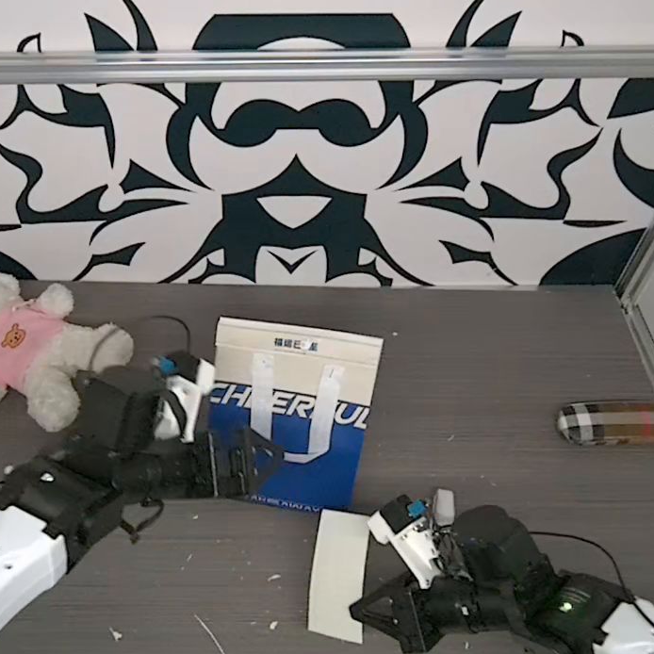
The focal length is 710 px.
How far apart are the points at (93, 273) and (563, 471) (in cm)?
82.0
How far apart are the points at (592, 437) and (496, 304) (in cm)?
32.2
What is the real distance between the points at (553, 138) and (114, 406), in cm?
81.5
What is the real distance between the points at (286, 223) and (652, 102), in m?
0.554
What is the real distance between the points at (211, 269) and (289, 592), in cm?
57.5
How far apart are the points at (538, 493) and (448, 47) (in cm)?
61.4
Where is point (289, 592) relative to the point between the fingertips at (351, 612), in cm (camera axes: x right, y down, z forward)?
-6.3, 1.5, 11.6
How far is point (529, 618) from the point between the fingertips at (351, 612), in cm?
20.9
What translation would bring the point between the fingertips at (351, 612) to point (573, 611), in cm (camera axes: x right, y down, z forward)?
16.8, -6.3, -17.8
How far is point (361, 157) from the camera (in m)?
1.069
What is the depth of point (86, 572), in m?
0.916
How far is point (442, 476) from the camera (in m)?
1.004
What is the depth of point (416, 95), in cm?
100.4
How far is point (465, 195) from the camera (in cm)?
113.3
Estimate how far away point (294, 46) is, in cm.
94.2
